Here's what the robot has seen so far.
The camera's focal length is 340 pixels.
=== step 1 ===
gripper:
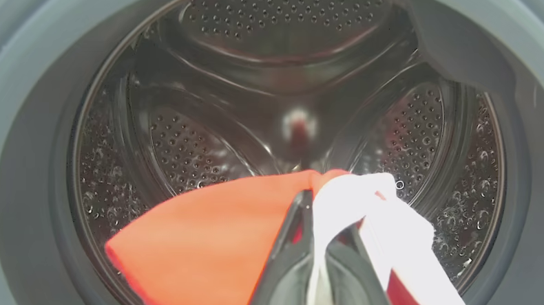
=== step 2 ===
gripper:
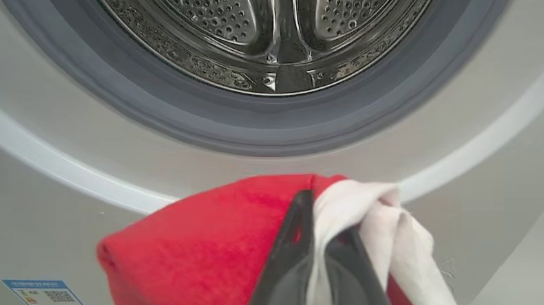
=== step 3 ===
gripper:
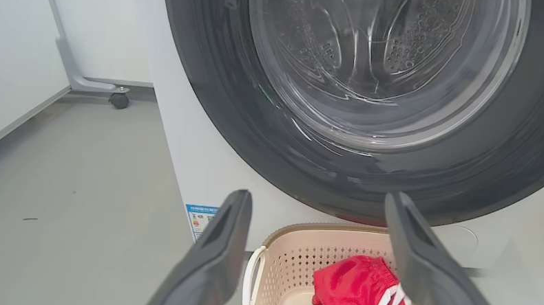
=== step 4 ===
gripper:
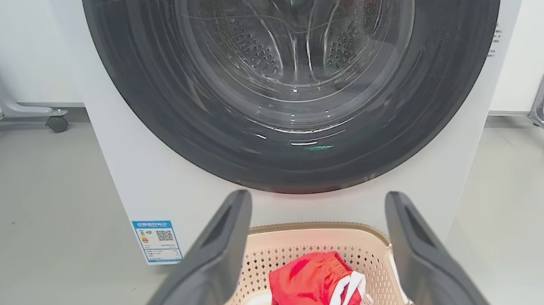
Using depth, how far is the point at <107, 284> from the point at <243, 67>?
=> Looks like 19.2 inches.
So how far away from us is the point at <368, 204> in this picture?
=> Looks like 22.1 inches.
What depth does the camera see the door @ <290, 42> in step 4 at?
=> Looks like 18.6 inches.
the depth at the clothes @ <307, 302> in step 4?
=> It's roughly 17.4 inches from the lens.
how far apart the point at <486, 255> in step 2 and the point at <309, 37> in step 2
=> Around 16.8 inches.
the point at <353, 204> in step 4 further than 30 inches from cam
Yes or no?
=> no
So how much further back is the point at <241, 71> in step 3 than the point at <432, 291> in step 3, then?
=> 15.0 inches behind.
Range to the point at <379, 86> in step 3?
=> It's 18.1 inches away.
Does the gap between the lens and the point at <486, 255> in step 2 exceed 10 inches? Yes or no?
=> yes
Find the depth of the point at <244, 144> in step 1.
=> Roughly 19.8 inches.
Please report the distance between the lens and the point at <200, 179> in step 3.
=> It's about 22.5 inches away.
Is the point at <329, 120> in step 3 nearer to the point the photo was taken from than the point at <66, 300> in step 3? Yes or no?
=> yes
